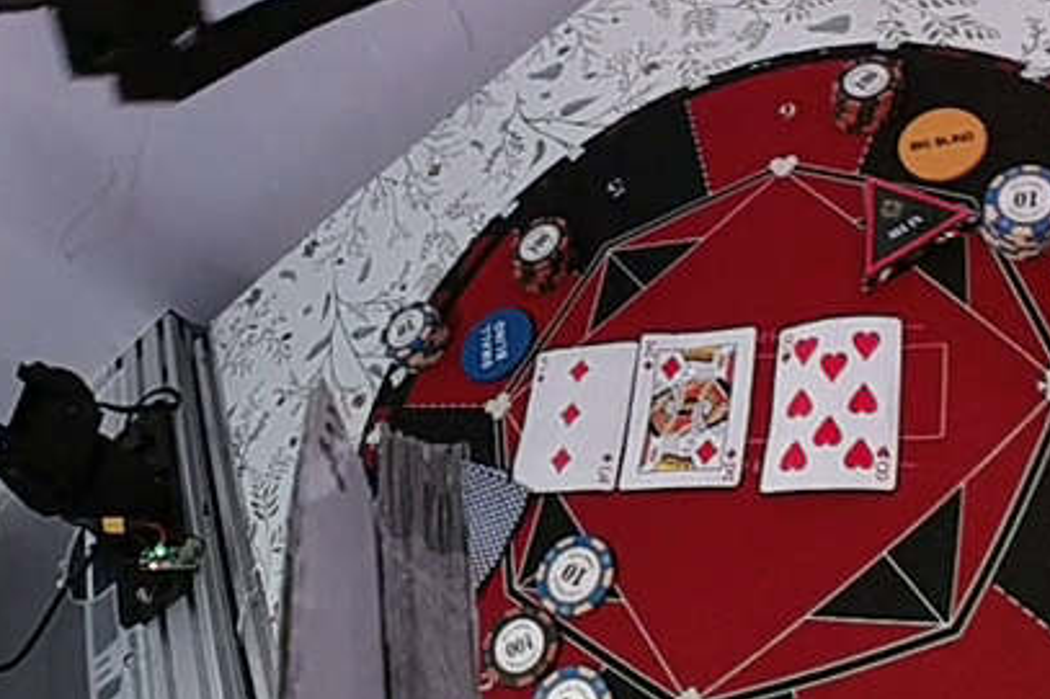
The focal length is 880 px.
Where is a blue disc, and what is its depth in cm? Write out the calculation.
Location: (494, 346)
Opposite edges: (468, 375), (528, 315)
Apparent span = sqrt((528 - 468)**2 + (375 - 315)**2) = 85 px
True span ~ 4.9 cm
Distance = focal length * true span / apparent span = 880 * 4.9 / 85 = 50.7 cm
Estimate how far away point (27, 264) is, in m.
0.734
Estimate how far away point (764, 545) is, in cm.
34.5
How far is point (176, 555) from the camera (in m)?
0.562
